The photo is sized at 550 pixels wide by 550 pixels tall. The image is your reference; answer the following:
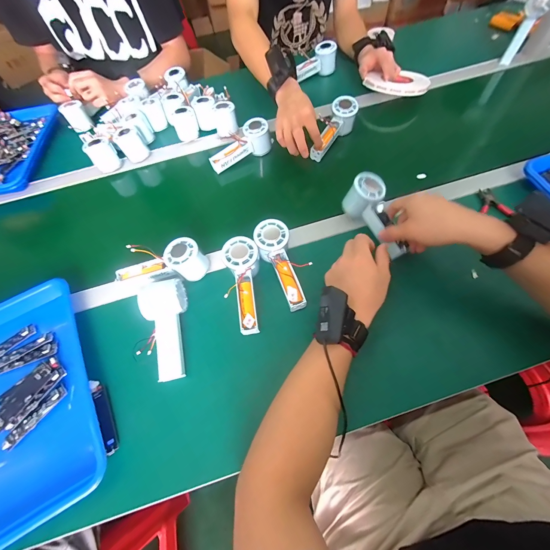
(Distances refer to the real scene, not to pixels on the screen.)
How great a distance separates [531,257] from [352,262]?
211mm

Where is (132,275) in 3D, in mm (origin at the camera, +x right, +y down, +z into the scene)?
(-247, 1, 454)

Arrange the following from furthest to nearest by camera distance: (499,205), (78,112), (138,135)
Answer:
1. (78,112)
2. (138,135)
3. (499,205)

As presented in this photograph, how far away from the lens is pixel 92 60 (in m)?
0.857

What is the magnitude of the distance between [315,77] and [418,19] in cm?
107.6

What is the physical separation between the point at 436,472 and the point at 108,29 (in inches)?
53.88

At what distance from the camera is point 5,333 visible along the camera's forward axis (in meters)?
0.449

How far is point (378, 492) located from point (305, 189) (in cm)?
65.1

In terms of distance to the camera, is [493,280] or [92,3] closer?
[493,280]

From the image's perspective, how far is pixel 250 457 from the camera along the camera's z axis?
0.304 meters

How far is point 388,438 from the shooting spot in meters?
0.500

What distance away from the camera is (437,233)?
0.366 m

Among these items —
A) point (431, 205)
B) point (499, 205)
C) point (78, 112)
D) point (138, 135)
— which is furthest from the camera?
point (78, 112)

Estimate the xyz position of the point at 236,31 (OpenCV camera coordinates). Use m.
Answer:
(-0.087, -0.550, 0.591)

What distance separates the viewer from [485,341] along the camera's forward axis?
1.373 feet

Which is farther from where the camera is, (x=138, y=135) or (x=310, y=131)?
(x=138, y=135)

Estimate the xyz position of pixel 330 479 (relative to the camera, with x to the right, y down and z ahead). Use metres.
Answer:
(0.099, 0.366, 0.470)

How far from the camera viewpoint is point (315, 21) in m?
0.816

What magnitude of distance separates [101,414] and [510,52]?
1.234m

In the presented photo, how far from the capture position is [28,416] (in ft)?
1.219

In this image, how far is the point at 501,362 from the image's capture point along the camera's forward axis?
1.312 ft

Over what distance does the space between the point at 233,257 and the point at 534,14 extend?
927 mm
